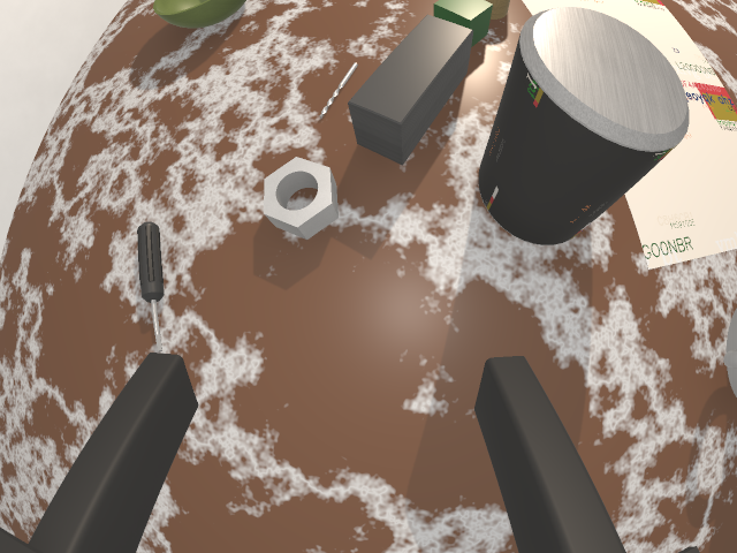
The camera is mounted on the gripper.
<question>If you measured straight from the block near x=410, y=88 to the cube near x=466, y=15 with a ruler, what would you get? Tell me briefly.</question>
<answer>Best guess: 4 inches.</answer>
<question>Let me check the distance from the can near x=577, y=123 to the nut near x=293, y=183. Tell me briefly.</question>
<answer>approx 6 inches</answer>
<question>When you look at this picture and think about how far things are from the camera, which would you say is nearer, the can near x=577, y=123 or the nut near x=293, y=183? Tell me briefly.</question>
<answer>I'd say the can.</answer>
<question>What distance separates the point at x=645, y=128 from the camera? Tell me briefly.</question>
<answer>3 inches from the camera.</answer>
<question>How far does the block near x=410, y=88 lie from the point of view of this shot? Tell me briefly.</question>
<answer>I'd say 7 inches.</answer>
<question>What's the z-distance of the screwdriver near x=151, y=270 from the camera? Tell me briefly.</question>
<answer>8 inches from the camera.</answer>
<question>Which one is deeper in the image, the point at x=235, y=50 or the point at x=183, y=251? Tell me briefly.</question>
<answer>The point at x=235, y=50 lies farther out.</answer>
<question>Estimate the distance from the camera to the point at x=455, y=256. Tell me briefly.</question>
<answer>Roughly 8 inches from the viewpoint.</answer>
